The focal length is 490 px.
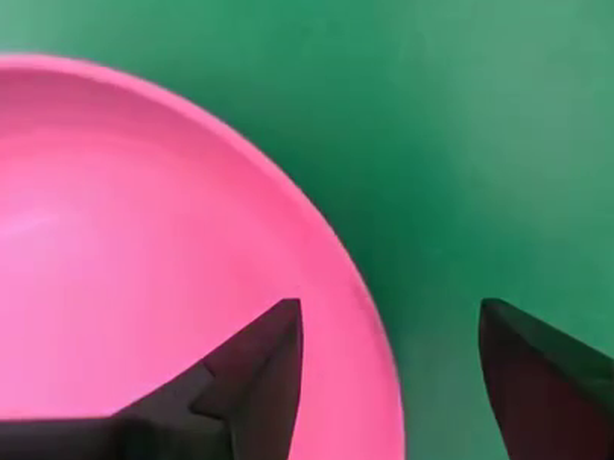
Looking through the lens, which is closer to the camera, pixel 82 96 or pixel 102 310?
pixel 82 96

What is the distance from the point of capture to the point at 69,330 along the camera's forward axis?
0.143m

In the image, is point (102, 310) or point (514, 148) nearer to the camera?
point (514, 148)

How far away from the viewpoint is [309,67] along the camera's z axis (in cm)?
12.5

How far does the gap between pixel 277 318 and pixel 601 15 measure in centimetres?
10.2

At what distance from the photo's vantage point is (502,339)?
0.305ft

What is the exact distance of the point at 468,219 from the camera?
12.2 cm

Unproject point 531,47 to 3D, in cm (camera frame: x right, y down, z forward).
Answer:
(5.4, -4.4, 11.5)

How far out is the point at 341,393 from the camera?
0.131 m

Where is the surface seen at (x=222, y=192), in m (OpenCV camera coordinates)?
(-0.021, -0.010, 0.129)

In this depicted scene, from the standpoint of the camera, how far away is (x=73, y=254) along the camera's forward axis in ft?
0.459

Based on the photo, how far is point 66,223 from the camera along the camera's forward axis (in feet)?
0.456

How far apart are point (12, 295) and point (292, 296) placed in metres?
0.079

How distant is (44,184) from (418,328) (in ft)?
0.347

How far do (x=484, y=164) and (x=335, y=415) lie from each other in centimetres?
7.7

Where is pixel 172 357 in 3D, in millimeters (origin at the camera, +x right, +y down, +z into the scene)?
(-37, 36, 140)

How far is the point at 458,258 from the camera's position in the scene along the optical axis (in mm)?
123

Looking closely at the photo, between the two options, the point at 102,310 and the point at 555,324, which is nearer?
the point at 555,324

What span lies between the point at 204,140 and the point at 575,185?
9.1 cm

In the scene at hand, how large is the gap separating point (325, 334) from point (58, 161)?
0.271 ft

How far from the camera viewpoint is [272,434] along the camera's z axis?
7.7 centimetres
